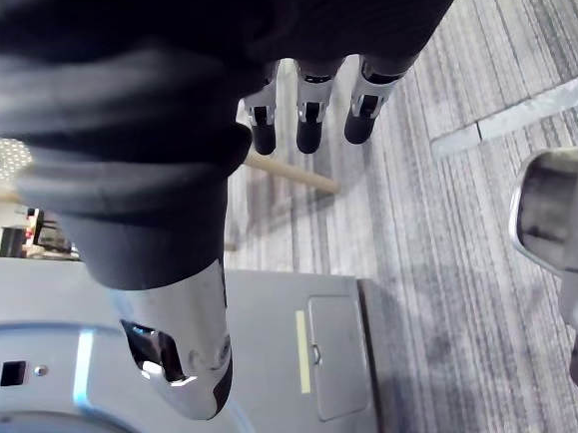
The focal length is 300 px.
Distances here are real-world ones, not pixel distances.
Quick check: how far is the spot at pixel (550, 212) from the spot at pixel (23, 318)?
38.8 centimeters
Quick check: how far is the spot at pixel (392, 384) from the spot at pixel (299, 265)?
36.0 centimeters
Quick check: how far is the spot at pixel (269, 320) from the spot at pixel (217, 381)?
34.4 centimeters
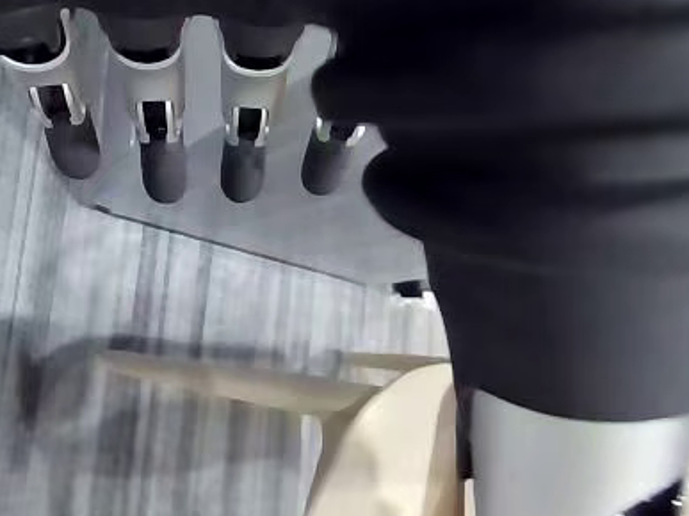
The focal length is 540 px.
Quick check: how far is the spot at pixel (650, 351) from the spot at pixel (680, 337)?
0.3 centimeters
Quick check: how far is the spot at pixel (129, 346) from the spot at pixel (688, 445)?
64.7 centimeters
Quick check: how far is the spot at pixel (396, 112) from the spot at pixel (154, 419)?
68.1 centimeters
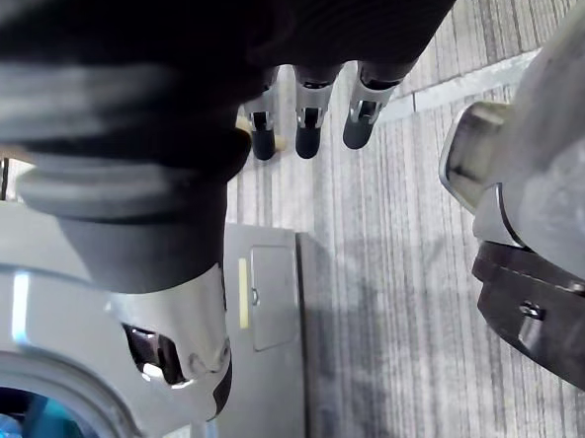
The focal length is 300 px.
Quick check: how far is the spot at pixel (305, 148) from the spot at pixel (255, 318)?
35.9 centimeters
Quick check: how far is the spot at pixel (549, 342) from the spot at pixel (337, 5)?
9.5 centimeters
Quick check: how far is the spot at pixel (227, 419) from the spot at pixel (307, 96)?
41.7 centimeters
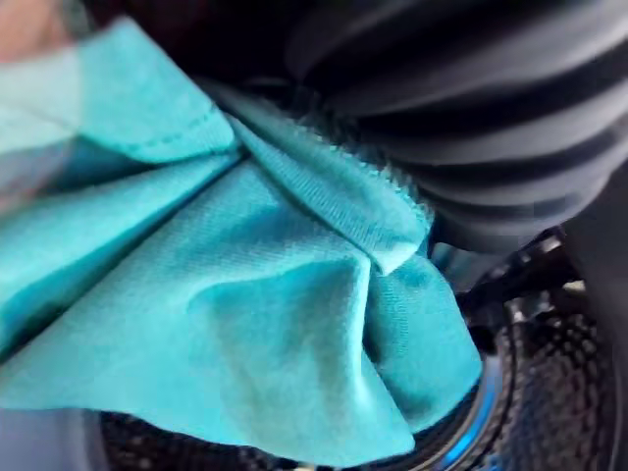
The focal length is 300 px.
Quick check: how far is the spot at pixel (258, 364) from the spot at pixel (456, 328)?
5.3 centimeters
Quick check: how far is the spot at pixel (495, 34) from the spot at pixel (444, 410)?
9.0 centimeters
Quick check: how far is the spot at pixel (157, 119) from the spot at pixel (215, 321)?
4.4 centimeters
